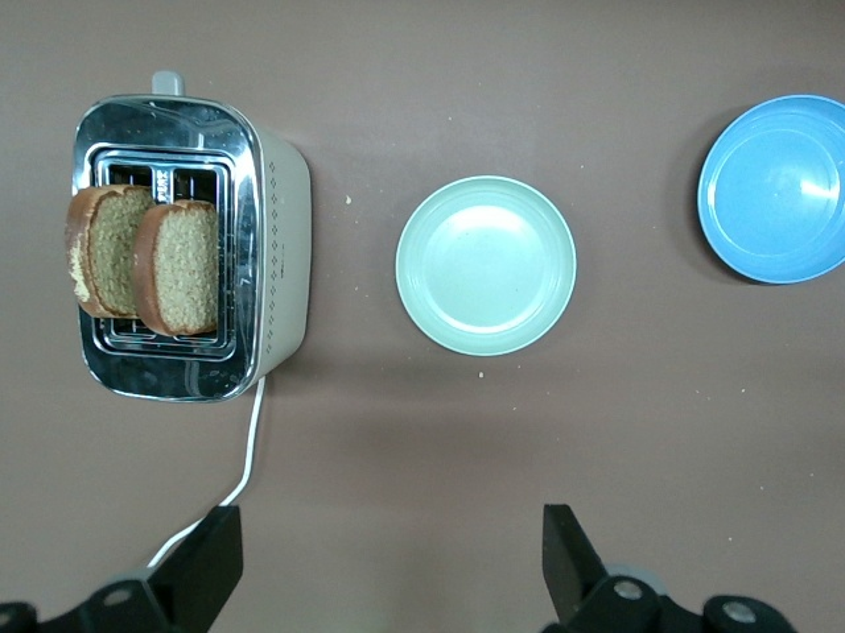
Sweeping your eyes across from the left edge, would the toaster be seen before or after the midpoint?
[A] after
[B] before
B
In the camera's view, would moving the gripper a little to the right bring it sideways nearer to the toaster?
[A] yes
[B] no
B
